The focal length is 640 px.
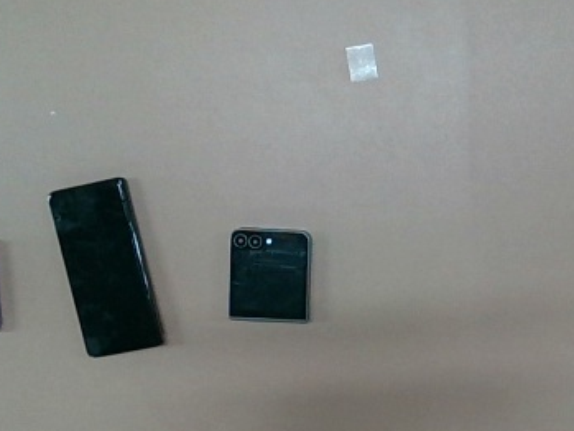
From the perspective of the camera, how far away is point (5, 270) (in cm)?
62.9

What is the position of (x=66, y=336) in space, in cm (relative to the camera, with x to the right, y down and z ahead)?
(-20.5, 11.5, 62.5)

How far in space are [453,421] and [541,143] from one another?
0.269m

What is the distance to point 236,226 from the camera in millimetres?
592

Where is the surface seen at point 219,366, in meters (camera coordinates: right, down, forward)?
(-0.062, 0.142, 0.603)

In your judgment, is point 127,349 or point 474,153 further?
point 127,349

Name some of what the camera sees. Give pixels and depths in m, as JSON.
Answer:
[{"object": "long slim black slab", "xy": [106, 268], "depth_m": 0.604}]

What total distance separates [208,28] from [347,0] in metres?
0.124

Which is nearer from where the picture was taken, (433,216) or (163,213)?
(433,216)

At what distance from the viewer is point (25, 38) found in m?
0.607

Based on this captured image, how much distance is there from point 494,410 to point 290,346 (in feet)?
0.659

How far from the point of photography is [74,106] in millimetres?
606

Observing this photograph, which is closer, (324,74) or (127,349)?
(324,74)

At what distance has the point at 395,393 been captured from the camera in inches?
22.81

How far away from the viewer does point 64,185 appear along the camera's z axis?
0.614 meters

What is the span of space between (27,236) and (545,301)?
48.1 cm

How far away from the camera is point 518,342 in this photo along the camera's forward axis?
55.9 centimetres

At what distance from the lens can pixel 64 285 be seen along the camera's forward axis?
0.621 metres
